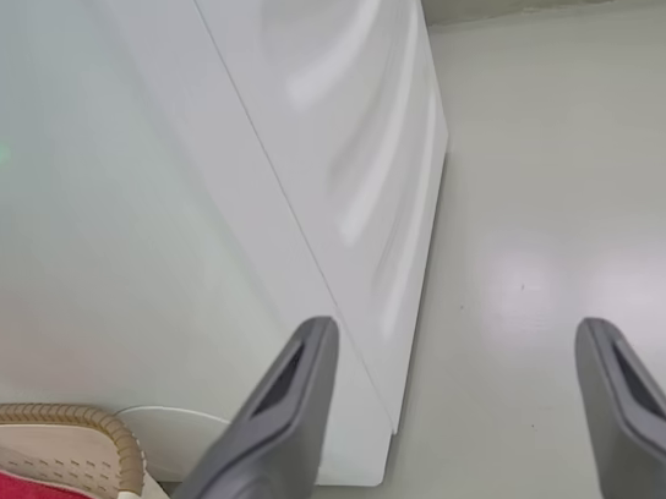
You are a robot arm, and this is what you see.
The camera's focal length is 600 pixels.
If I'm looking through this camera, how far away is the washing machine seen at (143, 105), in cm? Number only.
21.1

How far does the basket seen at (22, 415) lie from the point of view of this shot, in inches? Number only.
15.8

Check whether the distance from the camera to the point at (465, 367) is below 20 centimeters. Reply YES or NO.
NO.

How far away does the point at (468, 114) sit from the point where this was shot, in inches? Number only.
28.9

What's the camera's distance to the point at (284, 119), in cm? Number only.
29.6

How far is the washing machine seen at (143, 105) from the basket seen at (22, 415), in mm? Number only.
273

